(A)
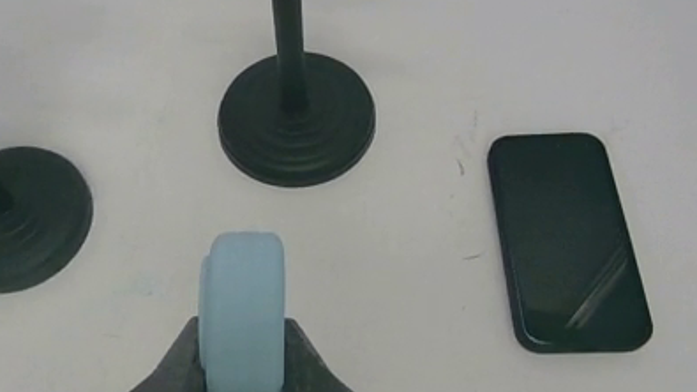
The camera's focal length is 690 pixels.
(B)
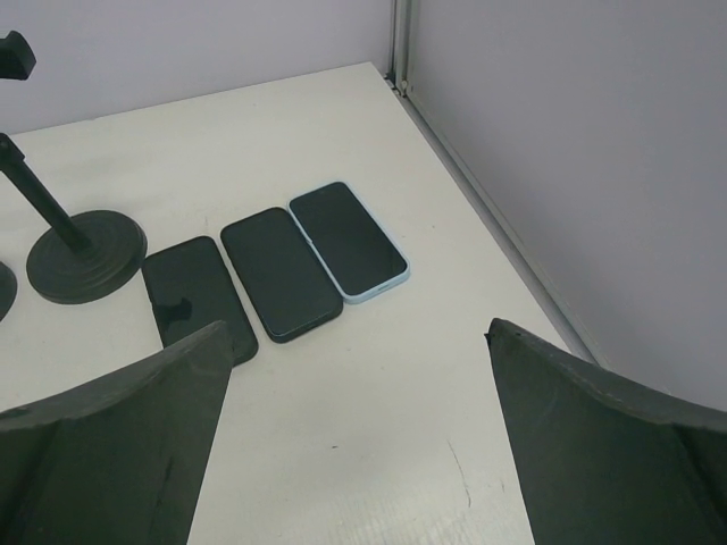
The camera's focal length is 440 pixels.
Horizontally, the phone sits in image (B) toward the left.
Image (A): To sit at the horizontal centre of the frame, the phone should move left.
